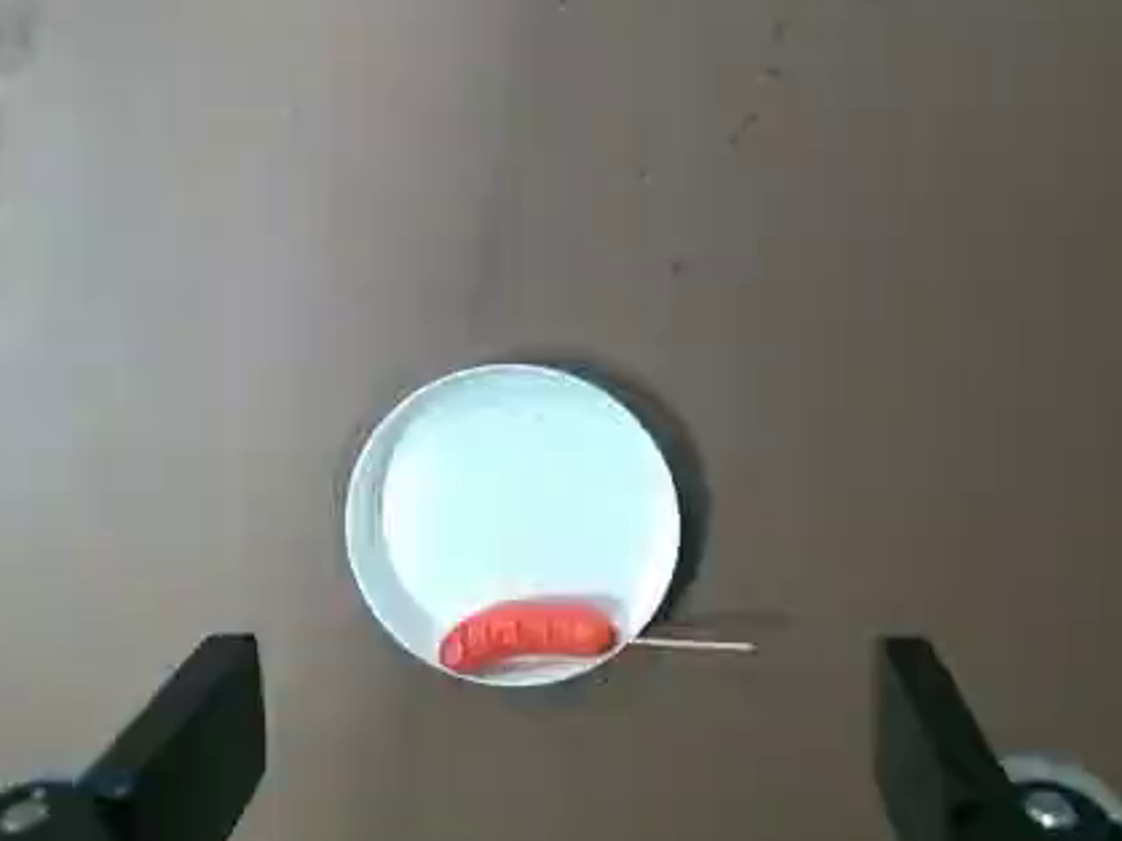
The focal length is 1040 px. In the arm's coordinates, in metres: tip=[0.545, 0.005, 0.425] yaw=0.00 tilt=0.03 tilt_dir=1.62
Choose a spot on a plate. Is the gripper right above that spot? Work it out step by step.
Plate: pixel (515, 488)
Going straight down, the gripper lands at: (621, 313)
Offset right in the image ≈ -0.060 m
Offset up in the image ≈ -0.099 m
Image right, in the arm's axes = (cos(yaw), sin(yaw)) = (cos(0.00), sin(0.00)) = (1.000, 0.000)
Image up, in the arm's axes = (-sin(yaw), cos(yaw)) = (0.000, 1.000)
Move = offset right × image right + offset up × image up = -0.060 × (1.000, 0.000) + (-0.099) × (0.000, 1.000) = (-0.060, -0.099) m
New position = tip + move = (0.545, 0.005) + (-0.060, -0.099) = (0.485, -0.094) m
Distance to move = √((-0.060)² + (-0.099)²) = 0.116 m
Lined up (within 0.02 m)? 0.116 ≥ 0.02, so no
